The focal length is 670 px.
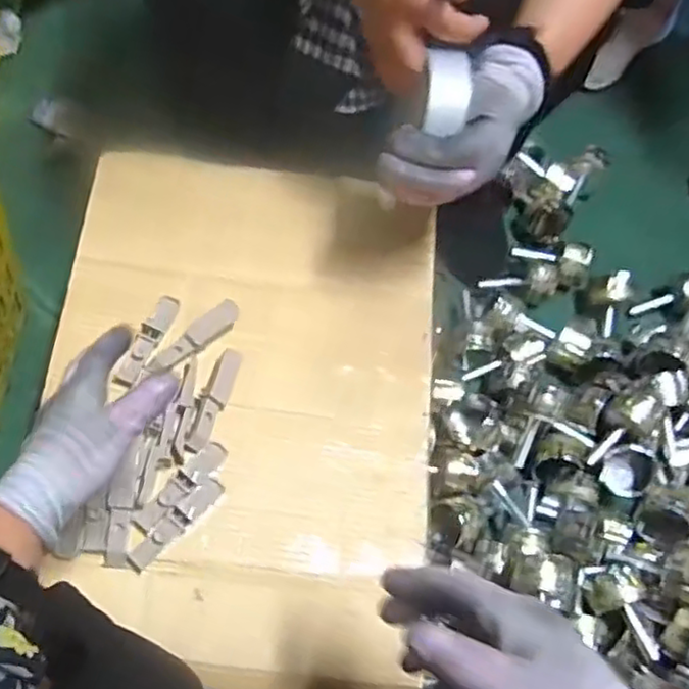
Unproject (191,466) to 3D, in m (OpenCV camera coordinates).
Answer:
(-0.130, 0.104, 0.552)

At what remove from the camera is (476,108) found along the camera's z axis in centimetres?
59.1

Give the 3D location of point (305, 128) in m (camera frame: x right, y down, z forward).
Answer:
(-0.056, -0.254, 0.898)

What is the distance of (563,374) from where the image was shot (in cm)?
100.1

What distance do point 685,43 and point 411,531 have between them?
3.639ft

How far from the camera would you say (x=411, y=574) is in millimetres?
361

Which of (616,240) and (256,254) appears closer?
(256,254)

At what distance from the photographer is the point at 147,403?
1.334ft

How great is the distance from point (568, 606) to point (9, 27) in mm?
1208

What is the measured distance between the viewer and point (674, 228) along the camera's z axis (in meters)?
1.210

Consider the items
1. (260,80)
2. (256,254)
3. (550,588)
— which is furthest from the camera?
(260,80)

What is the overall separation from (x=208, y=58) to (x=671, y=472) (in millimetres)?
733

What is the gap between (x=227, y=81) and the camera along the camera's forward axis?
80.8 centimetres

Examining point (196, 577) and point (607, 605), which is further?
point (607, 605)

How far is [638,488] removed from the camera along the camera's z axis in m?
0.881

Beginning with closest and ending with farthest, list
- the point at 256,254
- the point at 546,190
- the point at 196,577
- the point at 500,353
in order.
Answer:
the point at 196,577
the point at 256,254
the point at 500,353
the point at 546,190

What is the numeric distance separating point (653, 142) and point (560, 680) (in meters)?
1.168

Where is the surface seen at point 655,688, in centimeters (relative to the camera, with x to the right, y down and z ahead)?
(33.1, 37.1, 72.7)

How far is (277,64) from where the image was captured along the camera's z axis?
0.829 meters

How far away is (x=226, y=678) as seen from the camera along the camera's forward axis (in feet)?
1.435

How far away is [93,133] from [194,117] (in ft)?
1.160

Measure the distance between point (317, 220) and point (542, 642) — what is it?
1.534 feet

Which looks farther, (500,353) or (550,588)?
(500,353)
